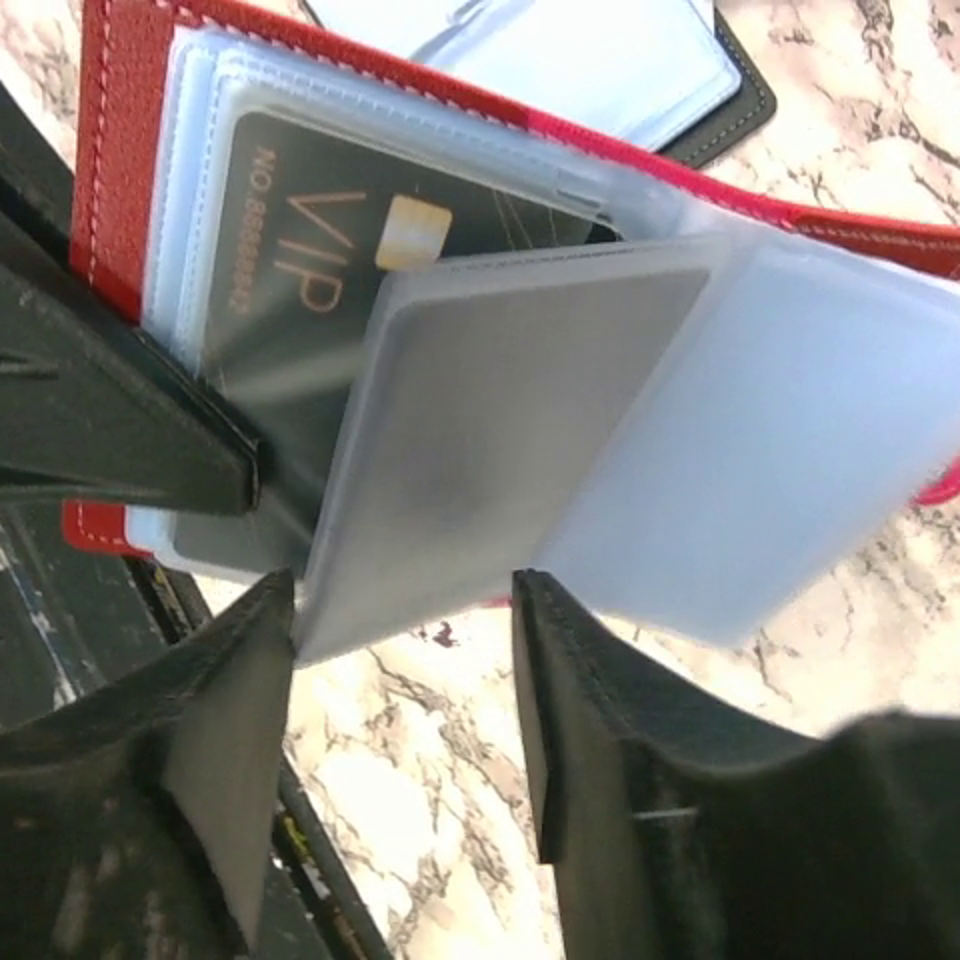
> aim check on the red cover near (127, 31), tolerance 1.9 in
no
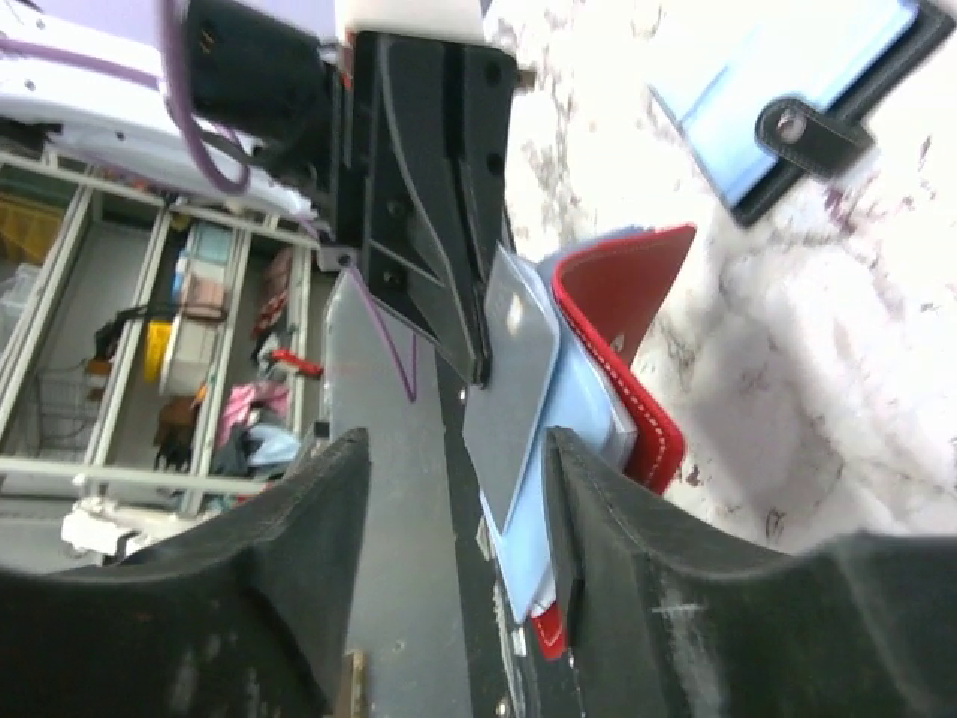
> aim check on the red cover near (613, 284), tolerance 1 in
no
